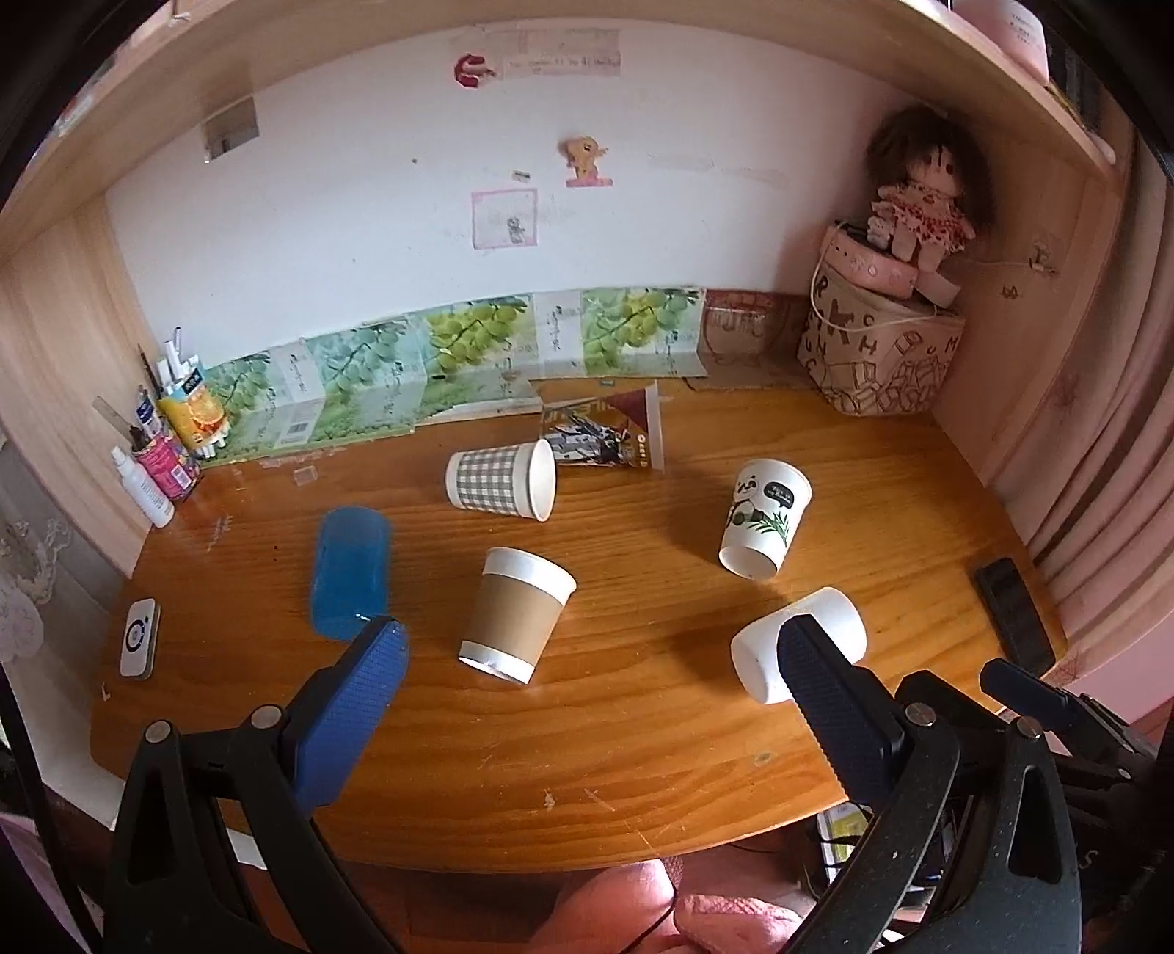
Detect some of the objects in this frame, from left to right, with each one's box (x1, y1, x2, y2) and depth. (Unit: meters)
blue plastic cup: [310, 507, 392, 641]; 0.306 m
checkered paper cup: [445, 439, 555, 522]; 0.365 m
brown paper cup: [459, 547, 577, 684]; 0.295 m
white cup: [719, 459, 812, 580]; 0.345 m
white cup: [731, 587, 867, 704]; 0.276 m
patterned storage box: [797, 262, 965, 415]; 0.439 m

